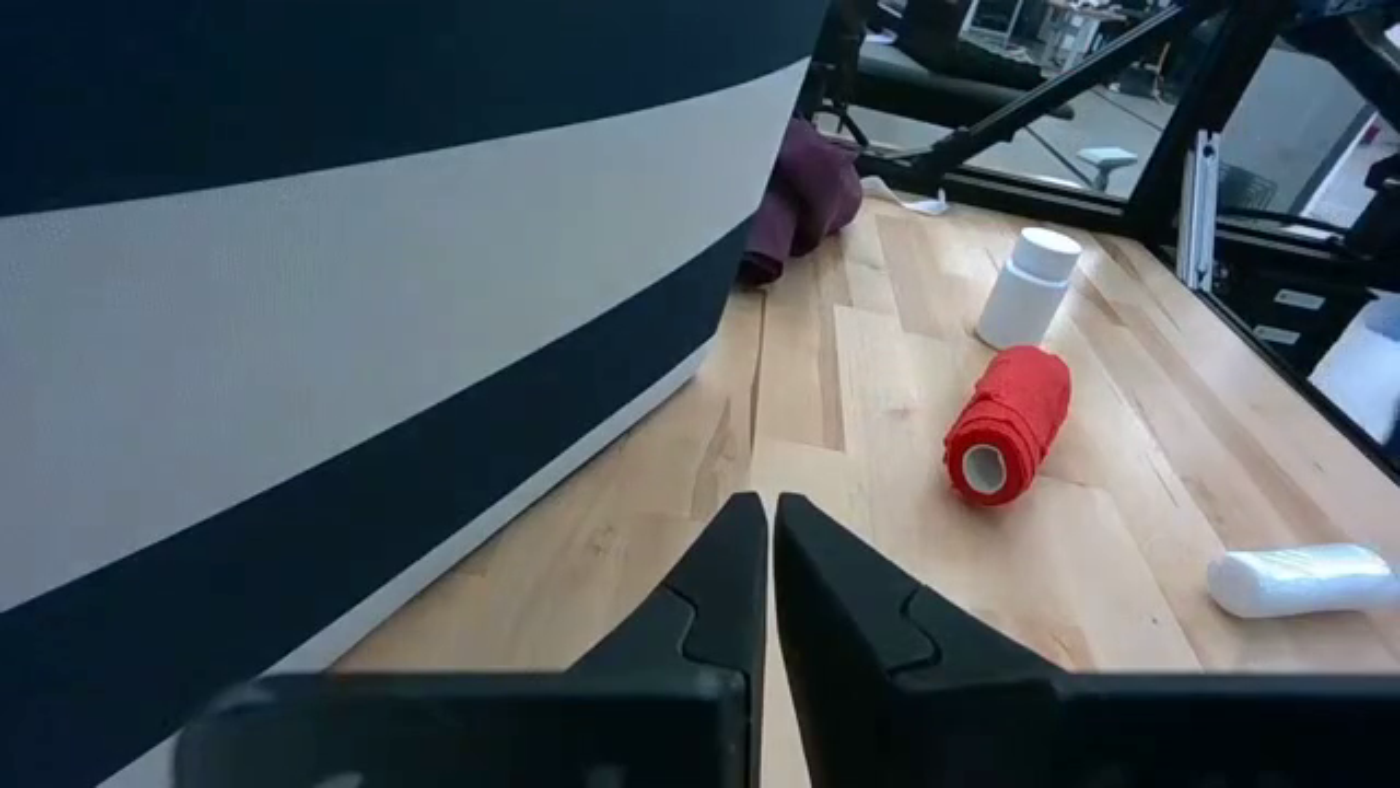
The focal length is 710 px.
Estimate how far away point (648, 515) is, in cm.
28.4
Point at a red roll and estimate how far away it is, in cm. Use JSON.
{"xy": [1007, 423], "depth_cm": 30.5}
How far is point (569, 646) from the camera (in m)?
0.230
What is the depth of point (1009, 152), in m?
0.755
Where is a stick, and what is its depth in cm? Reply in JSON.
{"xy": [1304, 578], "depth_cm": 28.6}
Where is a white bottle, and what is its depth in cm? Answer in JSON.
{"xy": [1029, 285], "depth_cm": 43.3}
